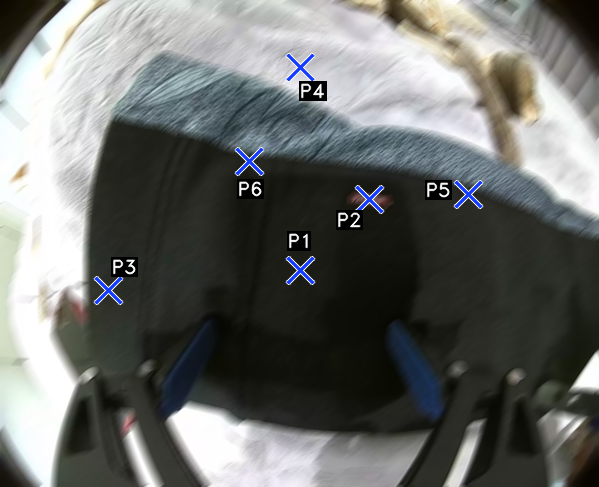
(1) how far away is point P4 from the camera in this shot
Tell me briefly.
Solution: 4.4in from the camera.
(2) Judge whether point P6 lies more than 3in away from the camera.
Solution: Yes.
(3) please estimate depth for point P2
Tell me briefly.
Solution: Its depth is about 4.9in.
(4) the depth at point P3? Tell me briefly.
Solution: 4.1in.
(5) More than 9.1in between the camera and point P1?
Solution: No.
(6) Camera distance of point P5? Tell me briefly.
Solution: Point P5 sits about 4.9in away.
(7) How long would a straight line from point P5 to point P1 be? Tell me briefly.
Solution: My estimate is 4.9in.
